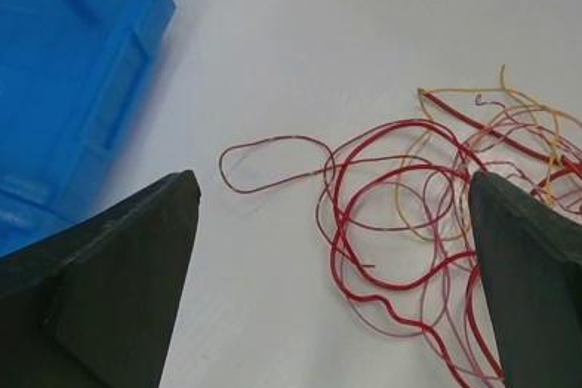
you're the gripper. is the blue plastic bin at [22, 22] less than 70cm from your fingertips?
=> Yes.
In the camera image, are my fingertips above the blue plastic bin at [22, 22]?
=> No.
